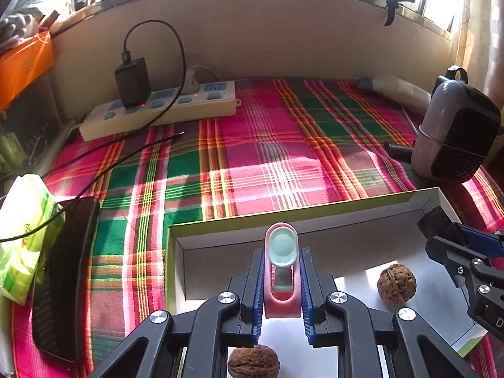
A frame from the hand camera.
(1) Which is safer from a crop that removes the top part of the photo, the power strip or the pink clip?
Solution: the pink clip
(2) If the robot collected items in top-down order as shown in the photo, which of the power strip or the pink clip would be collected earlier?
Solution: the power strip
